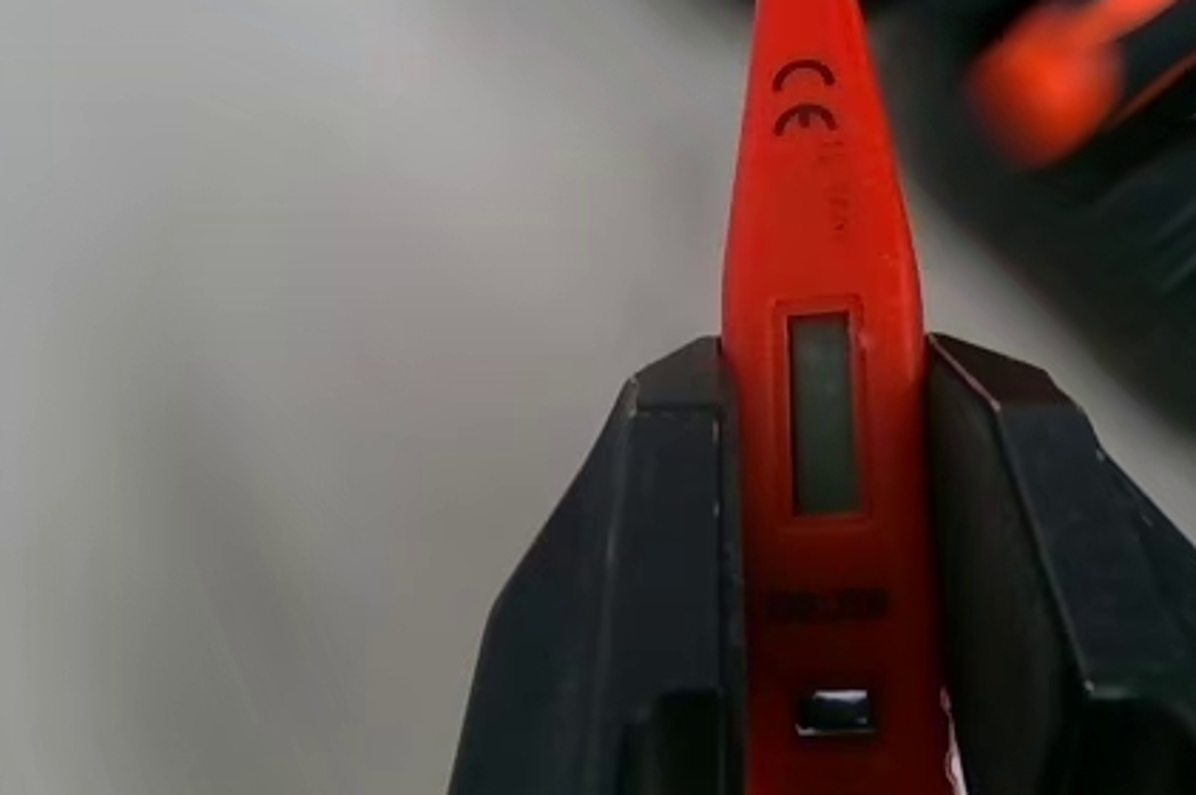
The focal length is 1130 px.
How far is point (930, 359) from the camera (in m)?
0.091
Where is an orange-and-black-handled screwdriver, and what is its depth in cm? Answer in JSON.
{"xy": [847, 782], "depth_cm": 8.2}
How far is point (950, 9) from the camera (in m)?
0.172
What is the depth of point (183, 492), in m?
0.140
